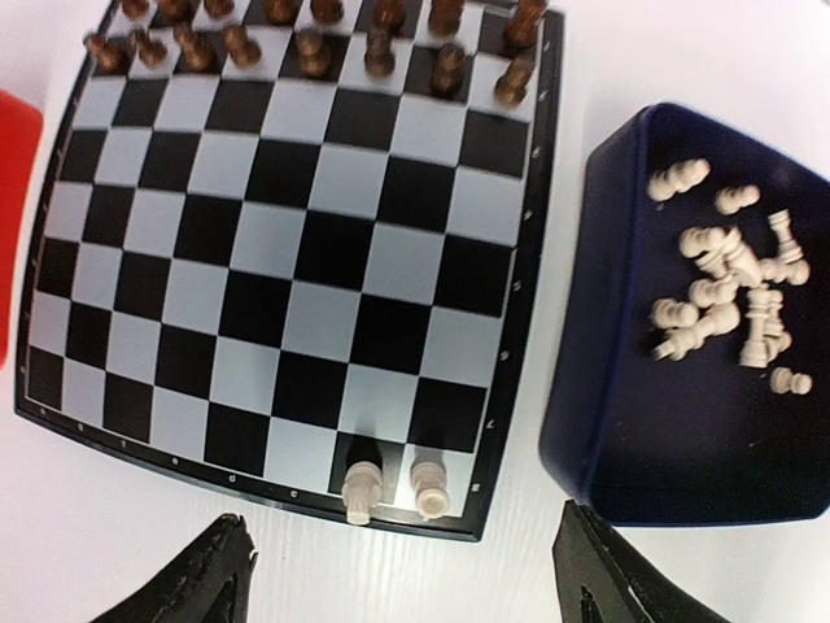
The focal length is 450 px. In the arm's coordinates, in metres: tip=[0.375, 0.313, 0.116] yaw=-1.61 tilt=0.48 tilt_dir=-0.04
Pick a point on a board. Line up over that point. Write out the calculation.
Board: at (283, 266)
Where the gripper would land: (403, 431)
Gap right in the picture: about -0.052 m
Gap up in the picture: about 0.075 m
Picture right, in the arm's axes = (cos(yaw), sin(yaw)) = (cos(-1.61), sin(-1.61)) = (-0.039, -0.999)
Picture up, in the arm's axes = (-sin(yaw), cos(yaw)) = (0.999, -0.039)
Move = gap right * picture right + gap up * picture up = -0.052 * (-0.039, -0.999) + 0.075 * (0.999, -0.039) = (0.077, 0.049) m
New position = tip + move = (0.375, 0.313) + (0.077, 0.049) = (0.452, 0.362) m
Length of the move = sqrt(0.077^2 + 0.049^2) = 0.091 m
Lined up before moving (within 0.02 m)? 0.091 >= 0.02, so no
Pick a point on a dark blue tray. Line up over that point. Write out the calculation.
Dark blue tray: at (687, 441)
Where the gripper would land: (403, 431)
Gap right in the picture: about 0.161 m
Gap up in the picture: about -0.023 m
Picture right, in the arm's axes = (cos(yaw), sin(yaw)) = (cos(-1.61), sin(-1.61)) = (-0.039, -0.999)
Picture up, in the arm's axes = (-sin(yaw), cos(yaw)) = (0.999, -0.039)
Move = gap right * picture right + gap up * picture up = 0.161 * (-0.039, -0.999) + (-0.023) * (0.999, -0.039) = (-0.029, -0.160) m
New position = tip + move = (0.375, 0.313) + (-0.029, -0.160) = (0.346, 0.153) m
Length of the move = sqrt((-0.029)^2 + (-0.160)^2) = 0.163 m
Lined up before moving (within 0.02 m)? 0.163 >= 0.02, so no
